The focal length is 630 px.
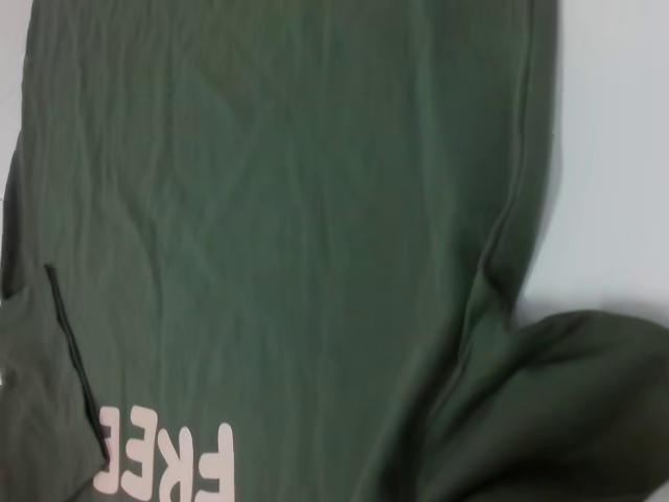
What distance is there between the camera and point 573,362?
20.2 centimetres

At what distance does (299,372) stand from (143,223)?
0.580 ft

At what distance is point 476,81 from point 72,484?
1.220 feet

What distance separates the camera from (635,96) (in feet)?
0.69

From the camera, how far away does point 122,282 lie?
42.3 cm

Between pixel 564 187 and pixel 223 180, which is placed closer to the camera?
pixel 564 187

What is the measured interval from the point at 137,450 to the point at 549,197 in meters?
0.29

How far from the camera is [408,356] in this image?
0.833 feet

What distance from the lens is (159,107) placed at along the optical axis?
42.1 centimetres

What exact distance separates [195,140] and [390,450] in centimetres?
23.0

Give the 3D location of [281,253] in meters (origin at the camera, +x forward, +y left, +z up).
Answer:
(0.318, 0.030, 0.000)

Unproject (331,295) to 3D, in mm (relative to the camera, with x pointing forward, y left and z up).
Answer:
(290, 4, -19)

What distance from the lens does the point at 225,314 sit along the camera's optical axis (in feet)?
1.13

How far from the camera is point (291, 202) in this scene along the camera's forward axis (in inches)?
12.53

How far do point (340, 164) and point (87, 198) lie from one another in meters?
0.26

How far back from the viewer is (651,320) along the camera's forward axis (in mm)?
196

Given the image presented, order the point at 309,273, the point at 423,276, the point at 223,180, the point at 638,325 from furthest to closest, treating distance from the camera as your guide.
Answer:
the point at 223,180 > the point at 309,273 > the point at 423,276 > the point at 638,325

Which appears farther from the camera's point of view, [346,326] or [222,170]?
[222,170]

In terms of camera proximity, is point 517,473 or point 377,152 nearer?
point 517,473

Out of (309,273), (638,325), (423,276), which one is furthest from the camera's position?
(309,273)

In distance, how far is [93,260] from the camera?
45.6cm

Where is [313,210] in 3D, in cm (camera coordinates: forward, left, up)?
(30.6, 1.3, 2.1)

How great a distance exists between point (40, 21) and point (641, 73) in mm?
561
